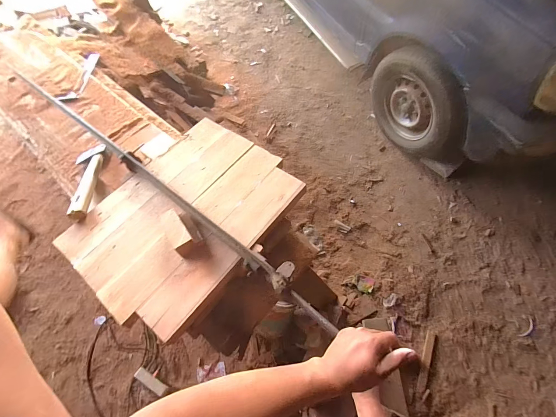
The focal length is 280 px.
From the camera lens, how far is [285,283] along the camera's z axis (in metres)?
0.578

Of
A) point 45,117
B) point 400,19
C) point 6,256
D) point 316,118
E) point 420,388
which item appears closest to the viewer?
point 6,256

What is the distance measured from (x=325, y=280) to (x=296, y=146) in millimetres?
936

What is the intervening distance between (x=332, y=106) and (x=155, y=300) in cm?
188.3

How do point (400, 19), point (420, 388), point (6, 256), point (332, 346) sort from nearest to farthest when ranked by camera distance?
point (332, 346), point (6, 256), point (420, 388), point (400, 19)

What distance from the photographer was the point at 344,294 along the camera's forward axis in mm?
1490

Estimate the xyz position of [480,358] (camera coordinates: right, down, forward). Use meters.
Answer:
(0.969, 0.721, 1.330)

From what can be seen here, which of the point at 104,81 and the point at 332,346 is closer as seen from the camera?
the point at 332,346

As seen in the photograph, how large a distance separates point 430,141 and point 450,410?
1365mm

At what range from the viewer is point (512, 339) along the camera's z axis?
136.6cm

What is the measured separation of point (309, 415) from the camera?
3.821ft

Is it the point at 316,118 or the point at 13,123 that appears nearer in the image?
the point at 13,123

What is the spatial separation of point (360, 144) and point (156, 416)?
192.3cm

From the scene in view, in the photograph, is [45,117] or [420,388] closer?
[45,117]

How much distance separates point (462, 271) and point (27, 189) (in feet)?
8.712

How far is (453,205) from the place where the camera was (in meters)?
1.689

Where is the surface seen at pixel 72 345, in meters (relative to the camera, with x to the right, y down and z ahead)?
(-0.994, 0.663, 1.344)

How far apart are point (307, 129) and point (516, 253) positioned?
1.452 m

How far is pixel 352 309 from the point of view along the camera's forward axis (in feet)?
4.658

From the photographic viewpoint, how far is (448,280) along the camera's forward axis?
4.941 feet

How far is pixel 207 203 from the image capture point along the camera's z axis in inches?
29.80

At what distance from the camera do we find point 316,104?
2.113 m

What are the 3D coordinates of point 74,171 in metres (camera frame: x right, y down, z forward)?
(-0.711, -0.131, 0.968)
